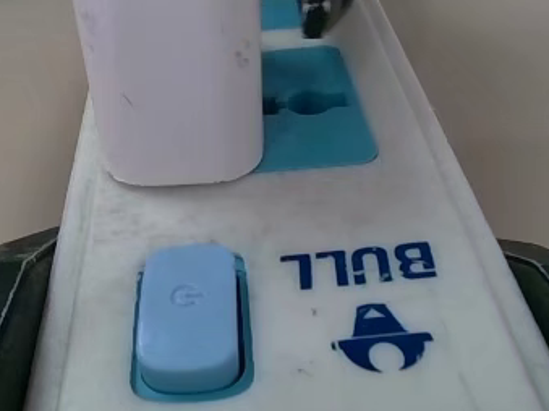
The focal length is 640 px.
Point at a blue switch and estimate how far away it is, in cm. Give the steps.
Position in the image: (187, 321)
Edge pixels: (136, 317), (238, 317)
Apparent size = 238 − 136 = 102 px
Physical size ≈ 1.1 cm
Depth = focal length × physical size ÷ apparent size = 640 × 1.1 ÷ 102 = 6.9 cm
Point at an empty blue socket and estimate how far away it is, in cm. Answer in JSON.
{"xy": [313, 109], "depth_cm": 10.6}
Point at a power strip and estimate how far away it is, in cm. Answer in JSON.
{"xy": [402, 400], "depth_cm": 6.5}
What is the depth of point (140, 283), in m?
0.08
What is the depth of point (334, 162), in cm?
9.2
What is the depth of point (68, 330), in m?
0.07
